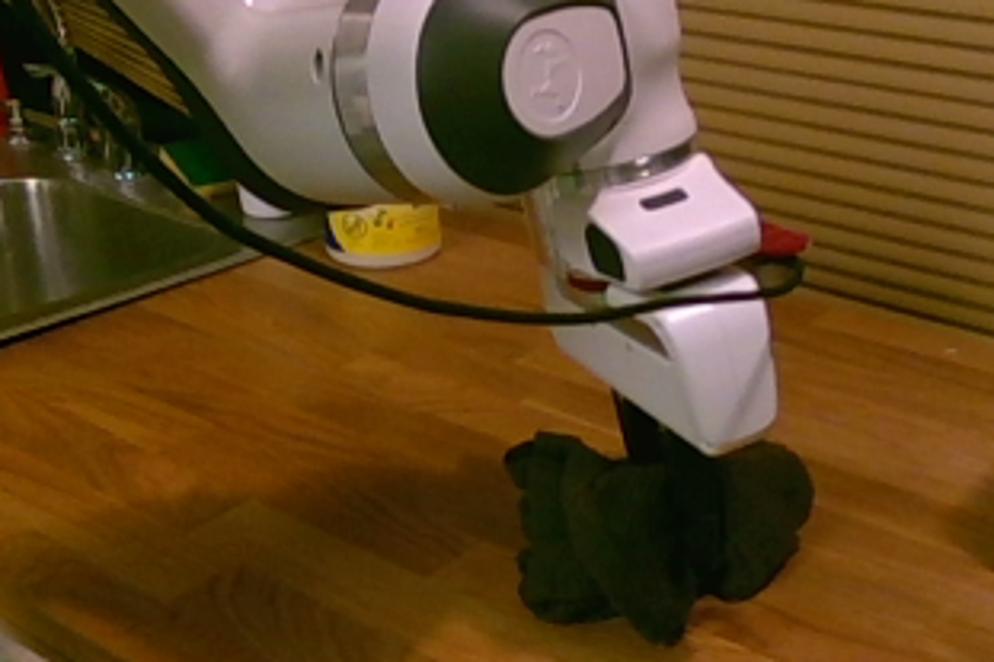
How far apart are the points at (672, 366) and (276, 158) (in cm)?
18.8
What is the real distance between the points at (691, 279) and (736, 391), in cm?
5.1
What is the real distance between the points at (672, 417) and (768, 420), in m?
0.05
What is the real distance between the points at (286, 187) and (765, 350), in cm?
21.6
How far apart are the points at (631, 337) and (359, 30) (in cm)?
19.0
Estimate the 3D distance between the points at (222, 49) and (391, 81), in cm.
9.4
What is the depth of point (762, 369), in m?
0.54
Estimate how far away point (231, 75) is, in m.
0.51
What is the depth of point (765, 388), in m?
0.55
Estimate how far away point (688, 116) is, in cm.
56.3
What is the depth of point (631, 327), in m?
0.60
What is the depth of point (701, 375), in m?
0.53
